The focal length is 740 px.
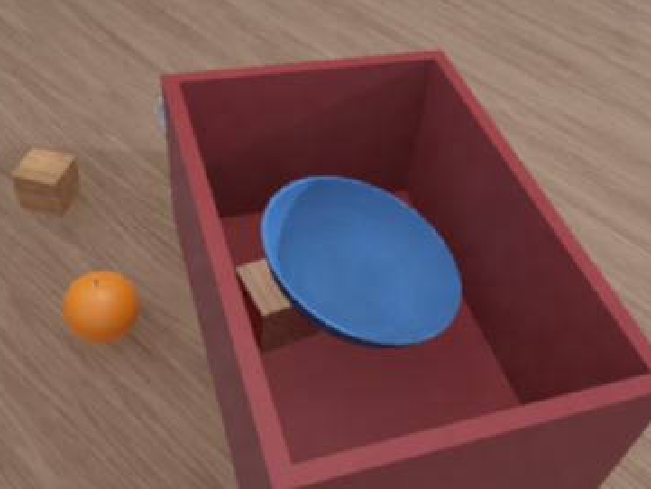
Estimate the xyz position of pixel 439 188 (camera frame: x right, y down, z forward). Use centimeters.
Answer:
(11.2, -5.5, 71.7)

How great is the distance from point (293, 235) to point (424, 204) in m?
0.182

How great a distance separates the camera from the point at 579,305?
0.520 meters

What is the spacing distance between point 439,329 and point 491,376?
10.2cm

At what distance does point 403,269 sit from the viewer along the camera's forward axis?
2.164 ft

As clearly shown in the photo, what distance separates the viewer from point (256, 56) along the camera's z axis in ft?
3.147

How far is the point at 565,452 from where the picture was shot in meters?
0.474

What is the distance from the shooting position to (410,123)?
73.2 cm

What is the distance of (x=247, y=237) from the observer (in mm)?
736

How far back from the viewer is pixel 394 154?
757mm

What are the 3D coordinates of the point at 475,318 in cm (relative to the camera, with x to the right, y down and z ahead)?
(14.1, 6.9, 68.6)

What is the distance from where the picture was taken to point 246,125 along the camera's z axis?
2.211 ft

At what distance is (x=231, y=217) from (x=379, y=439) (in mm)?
280

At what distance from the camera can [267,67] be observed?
0.646m

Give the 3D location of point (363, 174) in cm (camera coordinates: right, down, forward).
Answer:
(4.0, -7.3, 76.4)
